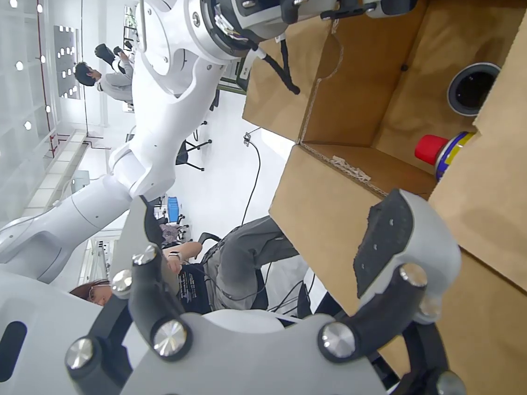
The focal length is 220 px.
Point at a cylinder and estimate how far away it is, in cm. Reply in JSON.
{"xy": [471, 89], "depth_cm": 20.5}
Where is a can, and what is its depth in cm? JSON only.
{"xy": [433, 148], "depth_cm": 25.4}
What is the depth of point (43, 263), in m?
0.378
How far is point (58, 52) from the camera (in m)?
4.784
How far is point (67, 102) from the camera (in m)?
5.086
